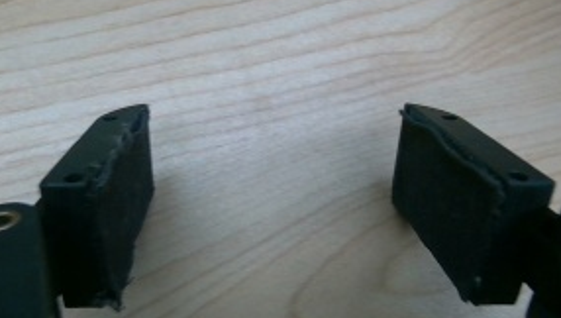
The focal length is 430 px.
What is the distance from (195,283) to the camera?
93 mm

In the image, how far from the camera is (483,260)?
0.227 ft

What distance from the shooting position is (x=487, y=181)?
67 millimetres

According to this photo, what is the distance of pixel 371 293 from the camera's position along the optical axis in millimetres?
96

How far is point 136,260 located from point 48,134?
0.04 meters

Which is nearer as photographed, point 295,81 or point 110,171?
point 110,171

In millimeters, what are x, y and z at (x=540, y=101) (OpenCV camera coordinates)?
(70, -16, 121)

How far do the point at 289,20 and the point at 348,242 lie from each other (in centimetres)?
6.7

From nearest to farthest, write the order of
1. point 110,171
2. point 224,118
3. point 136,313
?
1. point 110,171
2. point 136,313
3. point 224,118

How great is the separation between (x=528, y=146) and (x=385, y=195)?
4.1cm

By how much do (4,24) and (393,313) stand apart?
130mm

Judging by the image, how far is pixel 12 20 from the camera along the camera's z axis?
119 mm

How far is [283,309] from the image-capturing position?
0.09m

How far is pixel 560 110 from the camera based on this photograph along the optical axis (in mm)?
120

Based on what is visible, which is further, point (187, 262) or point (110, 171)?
point (187, 262)

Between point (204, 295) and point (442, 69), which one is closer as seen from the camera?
point (204, 295)

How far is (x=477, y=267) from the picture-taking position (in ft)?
0.23

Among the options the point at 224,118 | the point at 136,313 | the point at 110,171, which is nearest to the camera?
the point at 110,171

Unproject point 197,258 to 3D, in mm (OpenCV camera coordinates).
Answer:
(-19, 22, 96)

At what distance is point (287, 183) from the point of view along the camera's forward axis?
105 mm

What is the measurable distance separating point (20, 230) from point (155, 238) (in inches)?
1.58

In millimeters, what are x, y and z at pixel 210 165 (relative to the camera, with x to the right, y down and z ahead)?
(-18, 2, 105)
